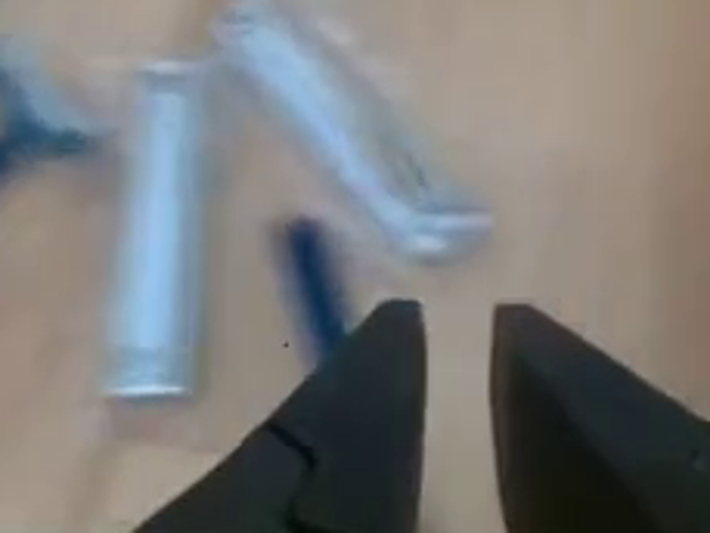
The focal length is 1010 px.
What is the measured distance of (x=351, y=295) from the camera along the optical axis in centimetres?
23.2

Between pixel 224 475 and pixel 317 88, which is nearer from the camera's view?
pixel 224 475

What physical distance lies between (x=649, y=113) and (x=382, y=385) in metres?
0.171

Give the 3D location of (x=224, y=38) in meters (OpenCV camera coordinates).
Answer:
(-0.031, -0.055, 0.241)

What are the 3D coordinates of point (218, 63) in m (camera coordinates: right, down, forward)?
(-0.033, -0.049, 0.241)

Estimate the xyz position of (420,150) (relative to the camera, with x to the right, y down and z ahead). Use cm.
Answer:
(1.5, -2.8, 23.5)

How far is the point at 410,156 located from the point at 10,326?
0.329 feet

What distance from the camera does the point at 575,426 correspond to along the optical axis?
0.252 ft

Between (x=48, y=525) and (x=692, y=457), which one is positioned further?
(x=48, y=525)

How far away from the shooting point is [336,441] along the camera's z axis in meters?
0.073

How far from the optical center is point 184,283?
227 mm

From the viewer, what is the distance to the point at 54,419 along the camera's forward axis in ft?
0.762

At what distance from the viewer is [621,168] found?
0.232 meters

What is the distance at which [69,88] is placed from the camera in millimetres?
243

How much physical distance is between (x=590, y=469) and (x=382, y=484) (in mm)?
16

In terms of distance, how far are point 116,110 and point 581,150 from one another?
11.1cm

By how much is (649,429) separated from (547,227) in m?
0.159

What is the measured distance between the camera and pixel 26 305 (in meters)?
0.236

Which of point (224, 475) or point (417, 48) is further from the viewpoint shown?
point (417, 48)

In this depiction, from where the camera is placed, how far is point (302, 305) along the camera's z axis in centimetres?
23.0

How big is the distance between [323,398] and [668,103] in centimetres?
17.8
